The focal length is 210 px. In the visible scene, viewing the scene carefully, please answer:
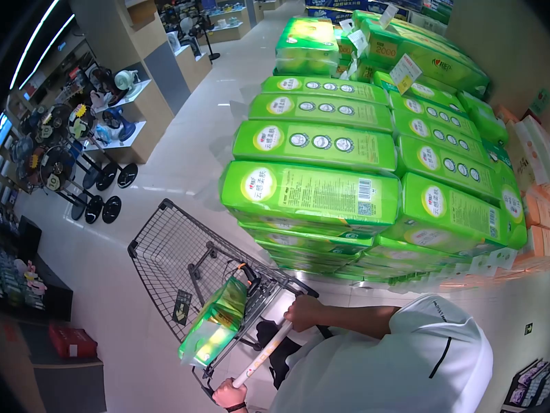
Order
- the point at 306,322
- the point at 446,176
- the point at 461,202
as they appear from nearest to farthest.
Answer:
the point at 461,202 → the point at 446,176 → the point at 306,322

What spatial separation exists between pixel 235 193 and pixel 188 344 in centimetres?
48.6

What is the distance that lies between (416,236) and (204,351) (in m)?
0.67

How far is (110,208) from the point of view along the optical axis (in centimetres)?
183.5

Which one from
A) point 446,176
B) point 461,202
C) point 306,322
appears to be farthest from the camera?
point 306,322

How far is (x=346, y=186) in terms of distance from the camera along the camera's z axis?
1.158 feet

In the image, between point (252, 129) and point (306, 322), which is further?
point (306, 322)

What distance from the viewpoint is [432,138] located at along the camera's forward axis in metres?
0.38

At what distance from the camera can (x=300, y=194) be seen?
360mm

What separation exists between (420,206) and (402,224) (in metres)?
0.06

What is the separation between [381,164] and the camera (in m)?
0.36

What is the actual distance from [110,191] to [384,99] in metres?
2.72

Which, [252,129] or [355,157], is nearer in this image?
[355,157]

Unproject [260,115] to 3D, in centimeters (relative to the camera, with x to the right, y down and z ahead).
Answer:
(-3.3, -20.2, 43.9)

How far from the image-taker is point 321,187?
1.183 ft

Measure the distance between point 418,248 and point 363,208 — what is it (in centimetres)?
25.2

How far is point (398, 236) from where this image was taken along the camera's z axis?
40.8cm

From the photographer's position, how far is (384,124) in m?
0.39

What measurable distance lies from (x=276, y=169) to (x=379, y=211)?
0.640 ft

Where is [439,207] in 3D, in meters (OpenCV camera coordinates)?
(0.305, -0.001, 0.306)

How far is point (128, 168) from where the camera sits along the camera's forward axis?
2036mm

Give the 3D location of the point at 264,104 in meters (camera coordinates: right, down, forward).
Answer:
(-0.025, -0.239, 0.453)

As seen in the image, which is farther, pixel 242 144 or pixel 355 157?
pixel 242 144
